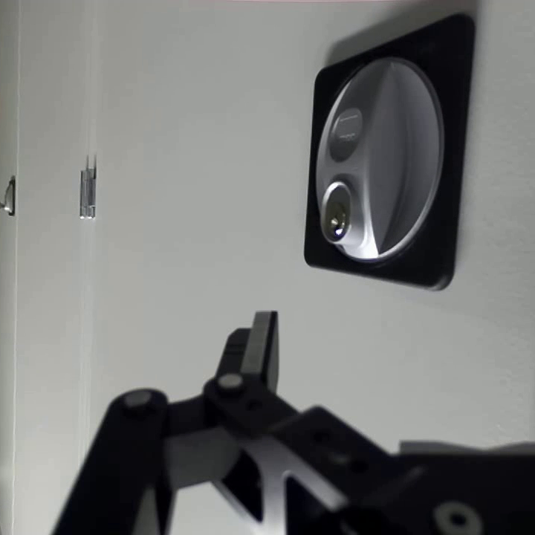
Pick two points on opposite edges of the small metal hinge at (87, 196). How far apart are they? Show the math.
Physical size: about 7.4 cm
Endpoints: (87, 218), (88, 162)
Size in the image = sqrt((88 - 87)^2 + (218 - 162)^2) = 56 px
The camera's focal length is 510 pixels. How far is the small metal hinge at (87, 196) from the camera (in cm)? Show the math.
Distance from the camera = focal length * physical size / size in the image = 510 * 7.4 / 56 = 67.4 cm
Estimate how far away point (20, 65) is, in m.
1.166
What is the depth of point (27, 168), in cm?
109.2
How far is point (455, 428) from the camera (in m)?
0.185
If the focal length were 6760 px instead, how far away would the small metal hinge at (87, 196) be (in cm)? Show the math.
Distance from the camera = focal length * physical size / size in the image = 6760 * 7.4 / 56 = 893.3 cm
